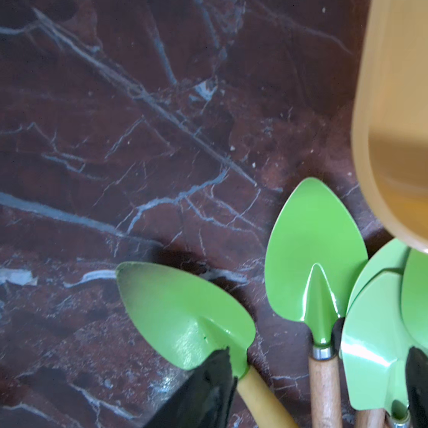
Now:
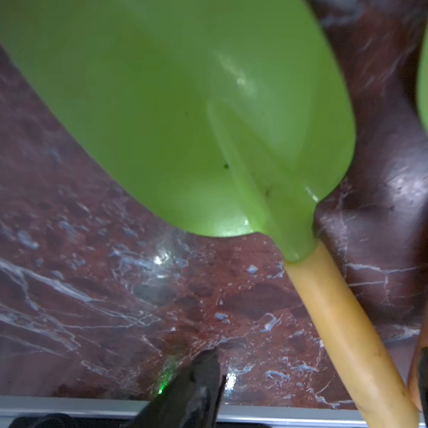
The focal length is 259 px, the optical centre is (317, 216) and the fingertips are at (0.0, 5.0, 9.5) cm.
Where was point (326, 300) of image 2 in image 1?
[255, 398]
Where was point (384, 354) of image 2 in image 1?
out of view
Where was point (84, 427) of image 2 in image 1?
out of view
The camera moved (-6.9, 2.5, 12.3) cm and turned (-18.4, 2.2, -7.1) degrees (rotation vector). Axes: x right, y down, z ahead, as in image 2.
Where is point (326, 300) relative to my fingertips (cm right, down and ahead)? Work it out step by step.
In image 1: (255, 398)
Lens distortion: small
With the camera's turn undone = (255, 398) rotated by (18.4, -2.2, 7.1) degrees = (240, 287)
Disparity in x = 240 − 326 = -86 px
Pixels from centre = 240 − 317 = -77 px
Depth = (focal length × move right − pixels from centre × move ahead) / disparity = (259 × (-6.9) − (-77) × 12.3) / (-86) = (-1787.1 − (-947.1)) / (-86) = -840 / (-86) = 9.8 cm
Right of the camera ≈ 0.4 cm
Down from the camera ≈ 3.0 cm
From the fingertips = (right, down, depth) − fingertips = (0.4, 3.0, 9.8) − (0.0, 5.0, 9.5) = (0.4, -2.0, 0.3) cm
If I closed now, would that point be between the fingertips? maybe
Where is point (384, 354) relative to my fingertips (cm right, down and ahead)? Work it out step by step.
In image 1: out of view, so can't triangulate
Depth ≈ 11.0 cm
Right of the camera ≈ 2.9 cm
Down from the camera ≈ 5.5 cm
From the fingertips = (right, down, depth) − fingertips = (2.9, 5.5, 11.0) − (0.0, 5.0, 9.5) = (2.9, 0.5, 1.5) cm
If I closed now, would that point be between the fingertips? maybe
